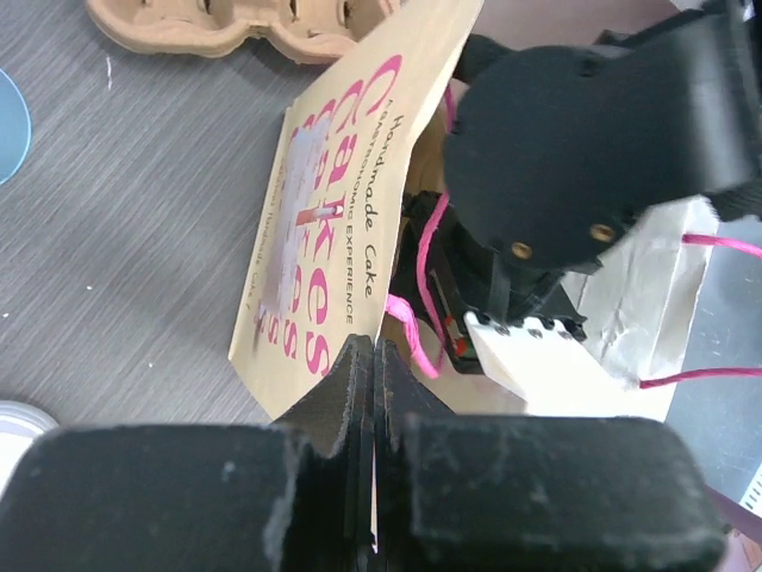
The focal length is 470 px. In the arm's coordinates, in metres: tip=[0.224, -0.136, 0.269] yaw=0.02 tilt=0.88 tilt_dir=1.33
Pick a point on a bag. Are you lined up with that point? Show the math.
Bag: at (318, 277)
Going straight down, the gripper lands at: (280, 300)
Gap right in the image ~ -0.009 m (measured parallel to the ground, though from here the point appears right of the landing spot)
Gap up in the image ~ 0.021 m
Image right, in the arm's axes = (cos(yaw), sin(yaw)) = (cos(0.02), sin(0.02)) = (1.000, 0.020)
Image up, in the arm's axes = (-sin(yaw), cos(yaw)) = (-0.020, 1.000)
Move = gap right * image right + gap up * image up = -0.009 * (1.000, 0.020) + 0.021 * (-0.020, 1.000) = (-0.009, 0.021) m
Goal = tip + move = (0.224, -0.136) + (-0.009, 0.021) = (0.215, -0.115) m
Distance to move = sqrt((-0.009)**2 + 0.021**2) = 0.023 m
Lined up (within 0.02 m)? 0.023 >= 0.02, so no
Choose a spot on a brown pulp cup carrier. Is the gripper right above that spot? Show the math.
Brown pulp cup carrier: at (188, 26)
Going straight down, the gripper lands at: (280, 300)
Gap right in the image ~ -0.067 m
Gap up in the image ~ 0.187 m
Image right, in the arm's axes = (cos(yaw), sin(yaw)) = (cos(0.02), sin(0.02)) = (1.000, 0.020)
Image up, in the arm's axes = (-sin(yaw), cos(yaw)) = (-0.020, 1.000)
Move = gap right * image right + gap up * image up = -0.067 * (1.000, 0.020) + 0.187 * (-0.020, 1.000) = (-0.071, 0.186) m
Goal = tip + move = (0.224, -0.136) + (-0.071, 0.186) = (0.153, 0.050) m
Distance to move = sqrt((-0.071)**2 + 0.186**2) = 0.199 m
Lined up (within 0.02 m)? 0.199 >= 0.02, so no
